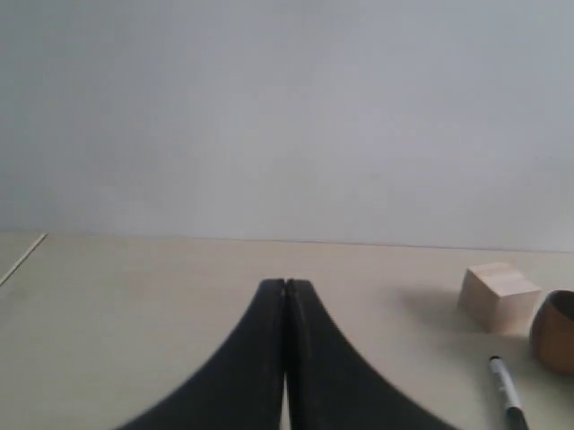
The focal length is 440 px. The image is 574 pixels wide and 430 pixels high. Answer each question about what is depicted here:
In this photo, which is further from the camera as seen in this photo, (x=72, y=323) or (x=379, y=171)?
(x=379, y=171)

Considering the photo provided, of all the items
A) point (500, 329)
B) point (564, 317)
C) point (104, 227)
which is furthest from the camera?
point (104, 227)

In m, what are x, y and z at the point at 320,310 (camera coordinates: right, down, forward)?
(0.008, 0.026, 0.098)

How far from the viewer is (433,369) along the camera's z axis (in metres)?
0.492

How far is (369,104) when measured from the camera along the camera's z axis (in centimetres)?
61.0

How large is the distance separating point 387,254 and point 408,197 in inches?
3.78

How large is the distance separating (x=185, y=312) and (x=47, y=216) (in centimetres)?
30.2

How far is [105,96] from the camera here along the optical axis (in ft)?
1.976

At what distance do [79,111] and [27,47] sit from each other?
0.097 m

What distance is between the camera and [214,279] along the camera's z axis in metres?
0.618

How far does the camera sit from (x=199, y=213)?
692mm

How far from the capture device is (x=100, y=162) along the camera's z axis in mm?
649

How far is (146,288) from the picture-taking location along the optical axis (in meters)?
0.597

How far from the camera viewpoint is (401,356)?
0.505m

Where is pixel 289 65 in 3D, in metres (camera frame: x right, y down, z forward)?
(0.005, -0.171, 0.585)

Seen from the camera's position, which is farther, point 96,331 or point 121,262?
point 121,262

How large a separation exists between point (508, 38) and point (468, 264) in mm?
326

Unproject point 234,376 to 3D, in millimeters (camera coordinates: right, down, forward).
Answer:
(-8, 29, 72)

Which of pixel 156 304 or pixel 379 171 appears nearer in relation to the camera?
pixel 156 304

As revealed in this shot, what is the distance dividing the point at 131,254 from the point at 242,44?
0.346 metres

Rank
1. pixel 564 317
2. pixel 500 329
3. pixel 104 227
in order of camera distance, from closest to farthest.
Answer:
pixel 564 317 → pixel 500 329 → pixel 104 227

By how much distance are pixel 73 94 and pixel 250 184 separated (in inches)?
10.62

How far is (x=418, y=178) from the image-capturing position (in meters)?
0.665
